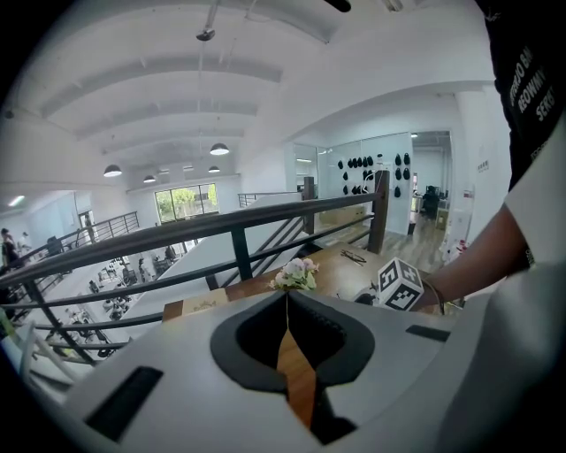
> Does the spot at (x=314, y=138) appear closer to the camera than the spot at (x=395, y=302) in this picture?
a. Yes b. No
b.
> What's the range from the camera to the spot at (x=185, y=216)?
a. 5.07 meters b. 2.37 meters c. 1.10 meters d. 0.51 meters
a.
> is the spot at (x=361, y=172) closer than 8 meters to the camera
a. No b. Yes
b.
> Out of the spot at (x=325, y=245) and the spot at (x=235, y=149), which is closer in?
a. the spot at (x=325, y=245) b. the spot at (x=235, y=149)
a.
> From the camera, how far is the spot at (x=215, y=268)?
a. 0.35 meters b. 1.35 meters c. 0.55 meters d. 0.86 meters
c.
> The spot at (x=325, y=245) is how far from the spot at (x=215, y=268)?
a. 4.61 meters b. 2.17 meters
b.
